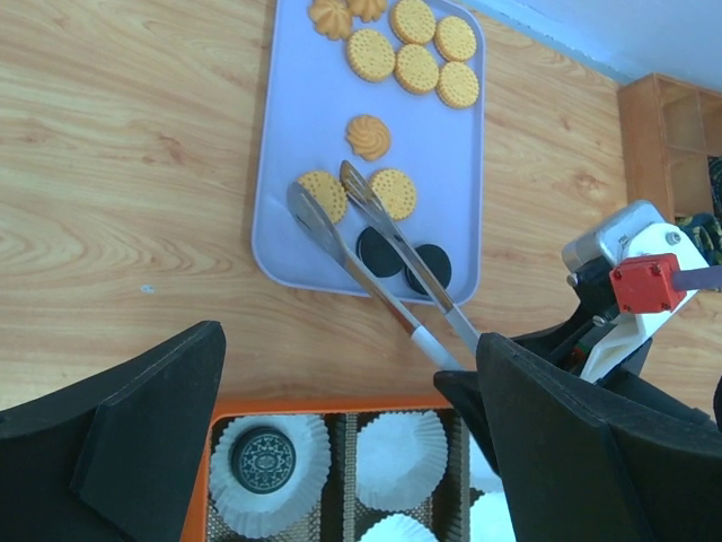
For the wooden organiser @ (686, 124) to get to the golden cookie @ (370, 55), it must be dragged across the image to the left.
The lavender tray @ (317, 95), as compared with the wooden organiser @ (686, 124), is found further to the left in the image.
toward the wooden organiser @ (686, 124), the camera-relative depth direction for the lavender tray @ (317, 95): farther
